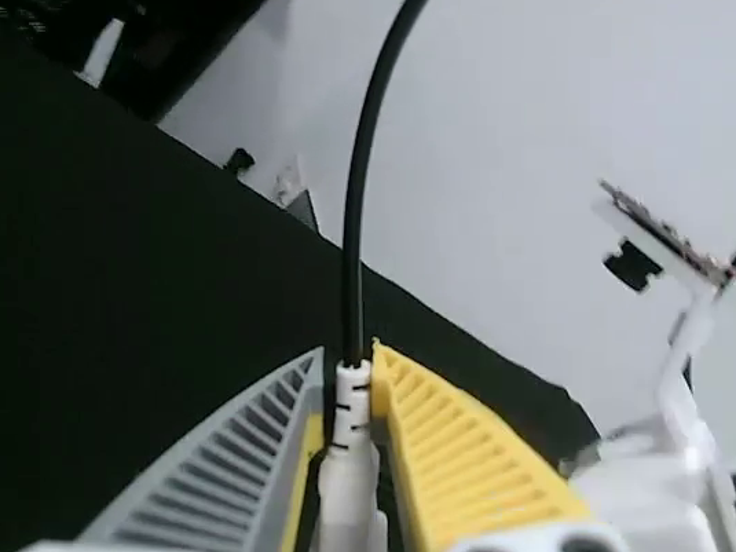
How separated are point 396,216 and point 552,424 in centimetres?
48.3

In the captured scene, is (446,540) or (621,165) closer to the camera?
(446,540)

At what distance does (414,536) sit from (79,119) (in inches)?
15.51

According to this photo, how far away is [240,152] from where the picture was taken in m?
1.400

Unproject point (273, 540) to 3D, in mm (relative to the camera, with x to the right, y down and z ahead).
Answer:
(-13, 36, 86)

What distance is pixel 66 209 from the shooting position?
33.8 centimetres

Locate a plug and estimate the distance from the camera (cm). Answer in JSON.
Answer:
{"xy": [344, 485], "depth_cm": 11.9}

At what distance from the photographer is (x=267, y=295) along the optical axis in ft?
1.429

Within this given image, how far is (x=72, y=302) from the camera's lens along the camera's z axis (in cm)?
30.0

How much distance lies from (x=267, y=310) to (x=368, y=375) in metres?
0.309

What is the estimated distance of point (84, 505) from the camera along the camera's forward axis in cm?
24.0

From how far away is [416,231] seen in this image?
101.9 cm

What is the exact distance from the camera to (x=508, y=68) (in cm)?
98.7

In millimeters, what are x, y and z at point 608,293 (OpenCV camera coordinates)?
(308, 23, 799)

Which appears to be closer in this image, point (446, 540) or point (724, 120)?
point (446, 540)

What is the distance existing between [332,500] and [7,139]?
12.28 inches

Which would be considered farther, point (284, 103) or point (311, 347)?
point (284, 103)

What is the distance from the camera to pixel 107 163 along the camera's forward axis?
15.55 inches
